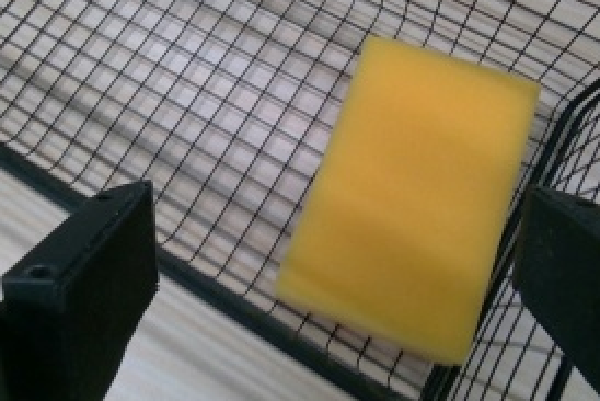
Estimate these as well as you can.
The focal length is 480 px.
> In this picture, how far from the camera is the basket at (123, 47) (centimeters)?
23.0 centimeters.
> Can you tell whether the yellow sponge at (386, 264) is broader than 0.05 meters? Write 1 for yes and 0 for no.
1
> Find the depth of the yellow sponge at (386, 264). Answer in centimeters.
15.7 centimeters.
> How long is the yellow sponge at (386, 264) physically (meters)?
0.102 meters.
